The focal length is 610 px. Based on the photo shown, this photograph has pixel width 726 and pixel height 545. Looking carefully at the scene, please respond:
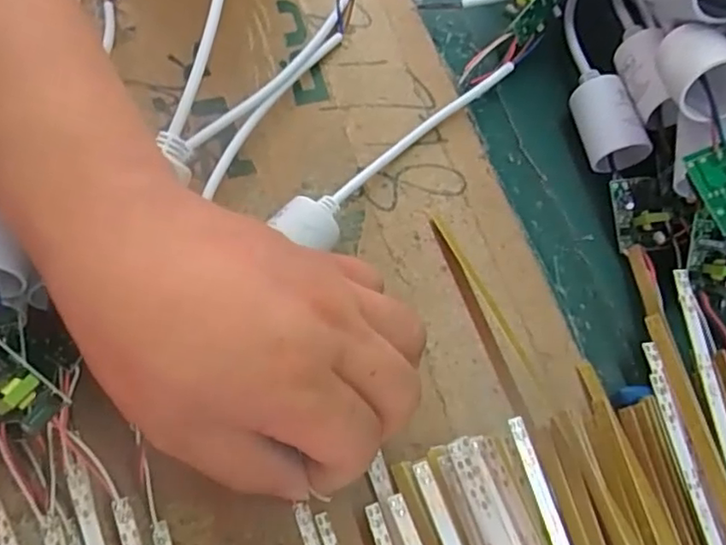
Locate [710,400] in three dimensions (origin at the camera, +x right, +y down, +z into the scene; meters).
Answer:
(0.139, 0.051, 0.245)

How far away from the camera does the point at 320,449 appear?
199 mm

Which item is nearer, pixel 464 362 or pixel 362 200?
pixel 464 362

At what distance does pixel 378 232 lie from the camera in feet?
0.97

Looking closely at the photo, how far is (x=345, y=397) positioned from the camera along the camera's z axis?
0.645 feet

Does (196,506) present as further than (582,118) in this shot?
No

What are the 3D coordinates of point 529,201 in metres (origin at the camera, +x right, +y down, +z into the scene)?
(0.084, -0.036, 0.309)

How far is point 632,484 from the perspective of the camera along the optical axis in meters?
0.24

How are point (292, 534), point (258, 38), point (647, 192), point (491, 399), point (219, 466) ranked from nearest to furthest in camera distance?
1. point (219, 466)
2. point (292, 534)
3. point (491, 399)
4. point (647, 192)
5. point (258, 38)

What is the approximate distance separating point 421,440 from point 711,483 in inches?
4.40

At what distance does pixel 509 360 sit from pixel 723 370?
0.285 ft

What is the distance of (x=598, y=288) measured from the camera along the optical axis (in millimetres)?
290

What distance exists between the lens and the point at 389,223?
0.30 m

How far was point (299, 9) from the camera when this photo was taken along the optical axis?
350mm

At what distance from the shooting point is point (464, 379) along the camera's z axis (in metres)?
0.27

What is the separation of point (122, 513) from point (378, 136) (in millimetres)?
208

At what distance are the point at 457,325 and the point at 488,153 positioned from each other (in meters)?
0.10

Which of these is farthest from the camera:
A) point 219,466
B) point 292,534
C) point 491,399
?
point 491,399

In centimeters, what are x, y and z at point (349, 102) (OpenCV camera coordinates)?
(-0.7, -9.0, 32.5)

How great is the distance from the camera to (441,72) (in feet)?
1.11

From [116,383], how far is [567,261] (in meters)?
0.21

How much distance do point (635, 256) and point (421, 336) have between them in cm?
12.6
